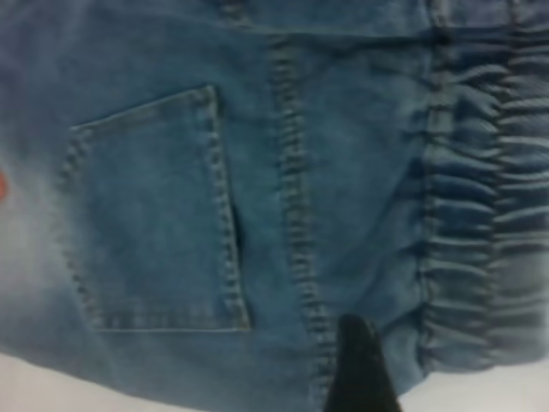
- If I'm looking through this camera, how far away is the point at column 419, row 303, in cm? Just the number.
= 18.9
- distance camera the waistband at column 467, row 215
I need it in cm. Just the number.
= 17.5
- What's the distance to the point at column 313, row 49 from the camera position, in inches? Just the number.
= 8.0
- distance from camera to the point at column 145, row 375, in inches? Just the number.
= 11.4
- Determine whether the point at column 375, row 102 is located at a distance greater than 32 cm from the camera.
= Nope
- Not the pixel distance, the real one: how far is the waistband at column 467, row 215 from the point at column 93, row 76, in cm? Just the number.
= 19.9
